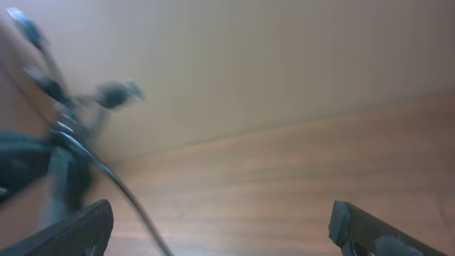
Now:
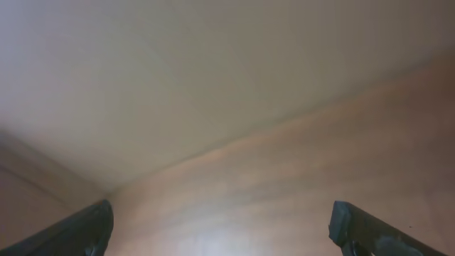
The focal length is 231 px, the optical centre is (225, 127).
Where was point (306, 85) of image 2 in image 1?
[332, 89]
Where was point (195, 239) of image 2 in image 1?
[178, 205]
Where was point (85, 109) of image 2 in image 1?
[122, 67]
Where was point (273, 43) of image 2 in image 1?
[309, 37]
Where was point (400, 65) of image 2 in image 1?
[436, 88]
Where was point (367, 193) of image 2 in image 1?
[372, 187]
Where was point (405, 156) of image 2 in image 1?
[424, 161]
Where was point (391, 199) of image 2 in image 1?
[398, 196]
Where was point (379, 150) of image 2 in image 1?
[395, 154]
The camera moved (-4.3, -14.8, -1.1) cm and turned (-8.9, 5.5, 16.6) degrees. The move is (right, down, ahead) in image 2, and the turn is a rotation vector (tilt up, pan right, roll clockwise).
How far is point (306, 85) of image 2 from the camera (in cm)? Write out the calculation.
Match in image 1: (332, 89)
Lens distortion: small
Without the rotation = (332, 89) rotated by (8.9, -5.5, -16.6) degrees = (290, 27)
Shift in y = 27 - 85 = -58 px
Pixels from centre = 27 - 127 = -100 px
Depth = (focal length × move down - pixels from centre × move ahead) / shift = (231 × (-14.8) - (-100) × (-1.1)) / (-58) = (-3418.8 - 110) / (-58) = -3528.8 / (-58) = 60.8 cm
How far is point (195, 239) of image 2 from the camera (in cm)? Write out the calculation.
Match in image 1: (178, 205)
Lens distortion: small
Without the rotation = (178, 205) rotated by (8.9, -5.5, -16.6) degrees = (176, 181)
Shift in y = 181 - 239 = -58 px
Pixels from centre = 181 - 127 = 54 px
Depth = (focal length × move down - pixels from centre × move ahead) / shift = (231 × (-14.8) - 54 × (-1.1)) / (-58) = (-3418.8 - (-59.4)) / (-58) = -3359.4 / (-58) = 57.9 cm
